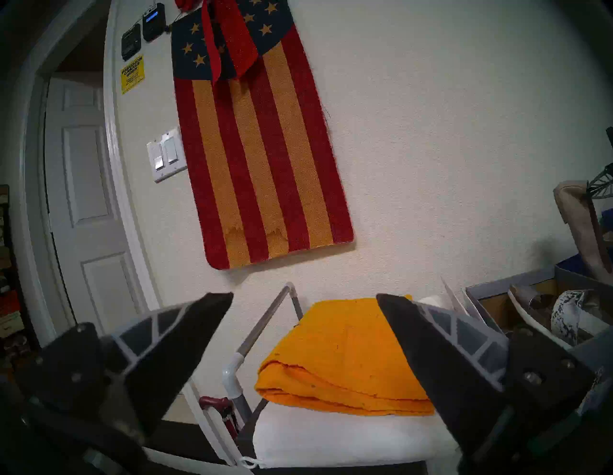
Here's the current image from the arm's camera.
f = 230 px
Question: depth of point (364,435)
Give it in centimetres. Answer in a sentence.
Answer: Relative to the camera, point (364,435) sits at a depth of 16.0 centimetres.

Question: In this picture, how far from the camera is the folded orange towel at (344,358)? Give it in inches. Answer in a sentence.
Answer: The folded orange towel at (344,358) lies at roughly 8.9 inches from the camera.

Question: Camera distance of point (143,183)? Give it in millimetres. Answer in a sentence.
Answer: Relative to the camera, point (143,183) sits at a depth of 590 millimetres.

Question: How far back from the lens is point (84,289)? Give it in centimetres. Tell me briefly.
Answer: In camera coordinates, point (84,289) has a depth of 98.3 centimetres.

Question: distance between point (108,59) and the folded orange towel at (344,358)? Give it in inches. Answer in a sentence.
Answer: A straight line from point (108,59) to the folded orange towel at (344,358) would be 41.5 inches long.

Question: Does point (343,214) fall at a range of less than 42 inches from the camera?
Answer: Yes.

